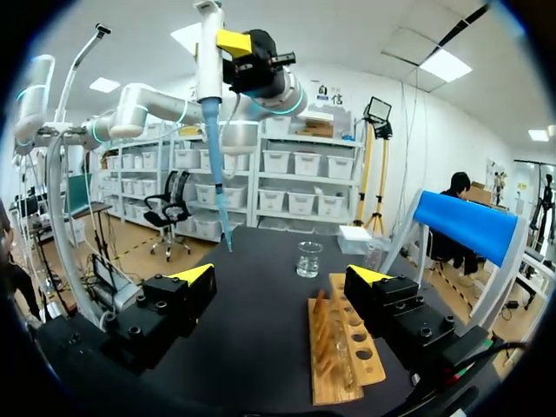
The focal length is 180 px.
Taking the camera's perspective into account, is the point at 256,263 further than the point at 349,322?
Yes

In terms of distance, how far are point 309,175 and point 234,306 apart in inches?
67.02

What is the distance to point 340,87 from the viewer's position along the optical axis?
2.116 m

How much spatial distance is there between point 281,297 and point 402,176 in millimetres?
2596

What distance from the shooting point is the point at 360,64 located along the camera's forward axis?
1857 millimetres

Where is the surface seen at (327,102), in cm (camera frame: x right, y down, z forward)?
(62.0, -137.3, 218.3)

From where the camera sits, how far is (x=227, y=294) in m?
0.364

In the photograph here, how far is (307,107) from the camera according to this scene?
2228mm

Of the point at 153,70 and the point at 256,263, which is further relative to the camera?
the point at 153,70

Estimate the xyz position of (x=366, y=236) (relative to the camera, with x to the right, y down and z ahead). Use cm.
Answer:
(30.5, 12.3, 60.6)

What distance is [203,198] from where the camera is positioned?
207.2 cm

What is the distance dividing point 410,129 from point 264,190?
7.597ft

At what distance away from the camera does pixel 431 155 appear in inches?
82.31

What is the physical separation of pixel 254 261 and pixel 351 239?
334mm

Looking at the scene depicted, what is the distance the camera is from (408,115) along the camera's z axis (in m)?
2.041

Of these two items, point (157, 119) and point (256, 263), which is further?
point (157, 119)

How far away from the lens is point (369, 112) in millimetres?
1479
